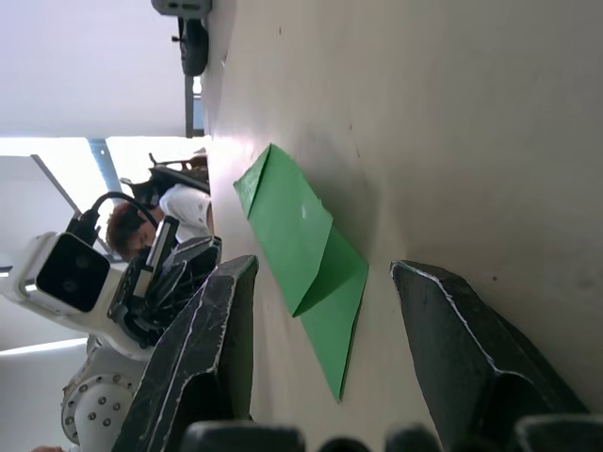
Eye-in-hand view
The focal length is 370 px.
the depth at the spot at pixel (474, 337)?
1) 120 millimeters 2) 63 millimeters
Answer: 2
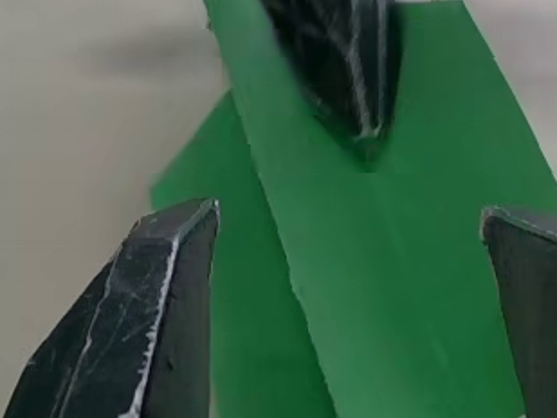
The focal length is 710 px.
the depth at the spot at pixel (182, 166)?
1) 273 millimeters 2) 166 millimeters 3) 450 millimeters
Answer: 2
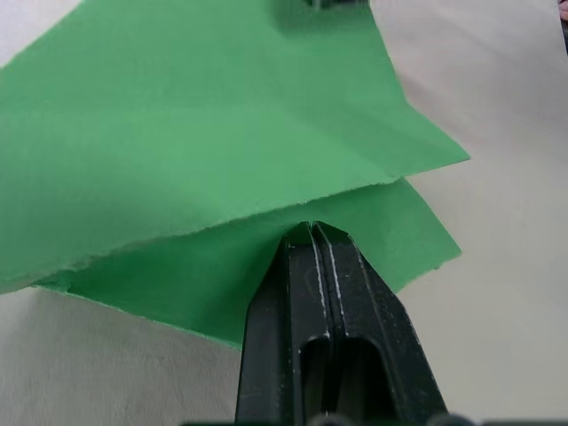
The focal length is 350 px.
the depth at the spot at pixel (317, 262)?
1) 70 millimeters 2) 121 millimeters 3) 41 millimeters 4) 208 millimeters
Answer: 1
